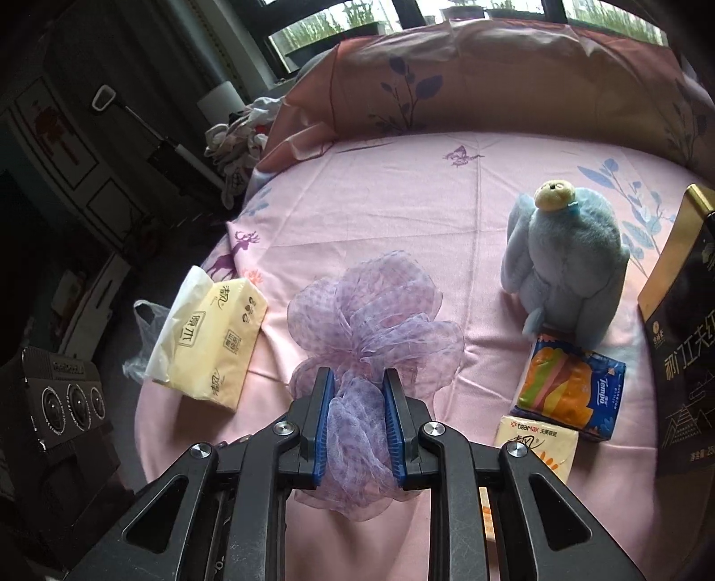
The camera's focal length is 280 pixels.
From where the picture was taken, the yellow tissue pack seen at (x=210, y=340) is about 20.4 cm away.
Comparing how far the pink bed sheet seen at (x=402, y=201) and the Tempo tissue packet seen at (x=572, y=389) are from the camera, the nearer is the Tempo tissue packet.
Pixel (x=426, y=261) is farther from the camera than pixel (x=528, y=298) by 7.8 cm.
Straight-line distance, the yellow tissue pack seen at (x=210, y=340) to the Tempo tissue packet seen at (x=572, y=389): 25.7 cm.
Of pixel (x=557, y=447) and the plastic bag seen at (x=143, y=322), the one nearer the lens is pixel (x=557, y=447).
Of the blue plush toy seen at (x=568, y=268) and pixel (x=518, y=243), the camera is farther from pixel (x=518, y=243).
